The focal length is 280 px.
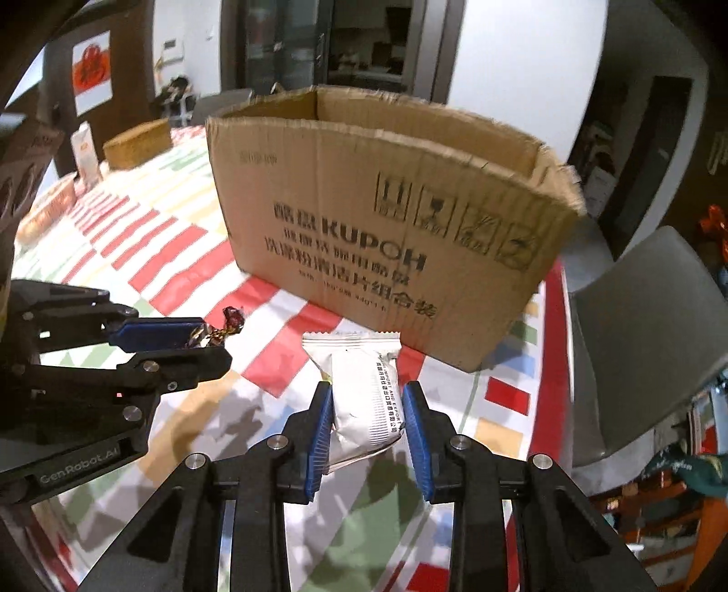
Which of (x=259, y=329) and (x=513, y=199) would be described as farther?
(x=259, y=329)

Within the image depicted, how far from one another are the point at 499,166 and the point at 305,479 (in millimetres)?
260

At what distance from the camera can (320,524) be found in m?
0.131

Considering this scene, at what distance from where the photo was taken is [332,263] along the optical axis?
181mm

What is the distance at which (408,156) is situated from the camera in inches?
4.19

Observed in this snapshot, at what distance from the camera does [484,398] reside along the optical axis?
0.631ft

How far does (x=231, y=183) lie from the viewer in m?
0.166

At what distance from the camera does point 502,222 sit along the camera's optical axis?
108 mm

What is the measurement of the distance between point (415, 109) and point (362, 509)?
1.013 ft

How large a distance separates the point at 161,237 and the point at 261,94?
1.817 meters

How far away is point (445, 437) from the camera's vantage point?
81 millimetres

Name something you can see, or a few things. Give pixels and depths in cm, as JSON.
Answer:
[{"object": "white packet", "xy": [364, 396], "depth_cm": 11.1}, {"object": "checked cloth", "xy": [191, 254], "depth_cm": 26.4}, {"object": "foil candy", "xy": [233, 318], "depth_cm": 14.0}]

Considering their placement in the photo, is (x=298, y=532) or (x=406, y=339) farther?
(x=406, y=339)

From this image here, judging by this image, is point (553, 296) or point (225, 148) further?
point (553, 296)

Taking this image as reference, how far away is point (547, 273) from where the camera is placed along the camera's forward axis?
0.117 m

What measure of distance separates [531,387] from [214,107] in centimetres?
115.6

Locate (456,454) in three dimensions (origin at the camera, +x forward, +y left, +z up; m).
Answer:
(0.071, -0.026, -0.041)

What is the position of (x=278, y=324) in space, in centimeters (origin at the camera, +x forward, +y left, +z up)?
(21.9, 7.2, -0.9)
